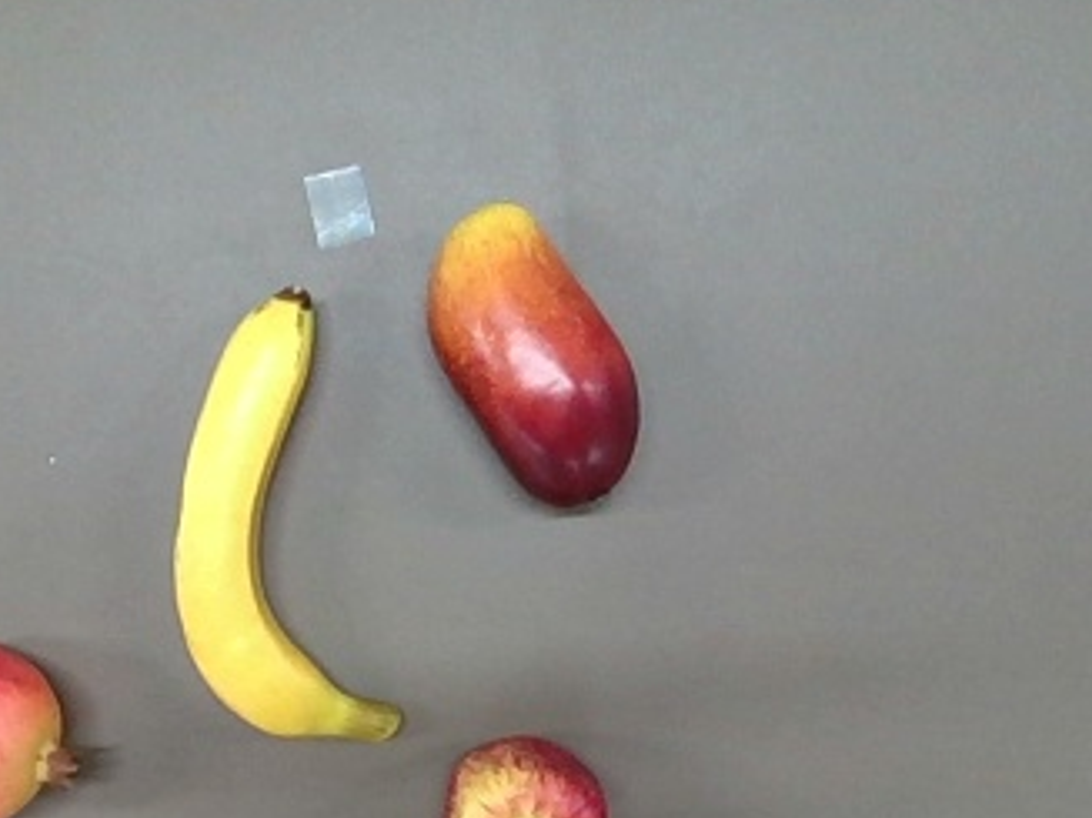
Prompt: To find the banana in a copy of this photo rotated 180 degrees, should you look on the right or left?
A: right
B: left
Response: A

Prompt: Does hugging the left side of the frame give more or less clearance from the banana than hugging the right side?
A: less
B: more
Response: A

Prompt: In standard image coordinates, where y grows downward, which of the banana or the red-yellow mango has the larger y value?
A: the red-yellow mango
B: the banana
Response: B

